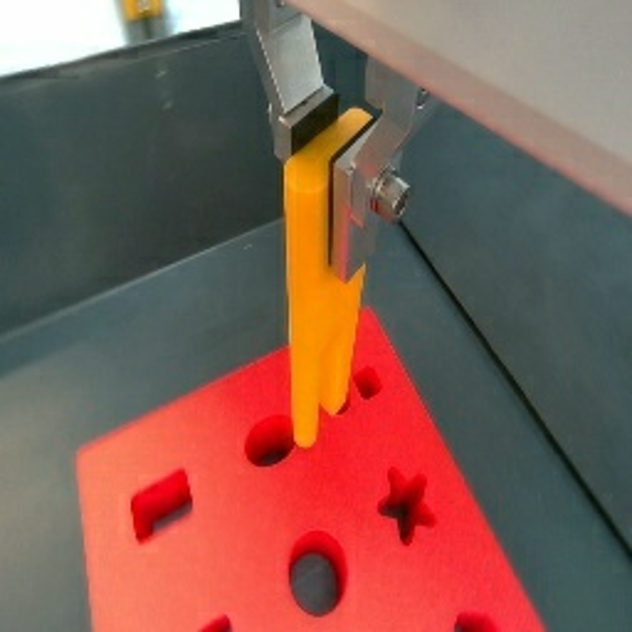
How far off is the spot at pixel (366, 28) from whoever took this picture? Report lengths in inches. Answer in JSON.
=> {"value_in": 3.2}
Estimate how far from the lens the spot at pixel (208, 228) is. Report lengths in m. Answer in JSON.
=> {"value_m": 0.398}
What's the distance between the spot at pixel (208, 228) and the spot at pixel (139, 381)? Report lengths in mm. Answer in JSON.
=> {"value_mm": 135}
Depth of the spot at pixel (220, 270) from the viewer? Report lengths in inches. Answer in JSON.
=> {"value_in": 15.6}
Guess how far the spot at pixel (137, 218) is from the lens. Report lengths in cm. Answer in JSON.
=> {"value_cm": 35.9}
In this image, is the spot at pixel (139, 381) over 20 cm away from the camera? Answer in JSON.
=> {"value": true}
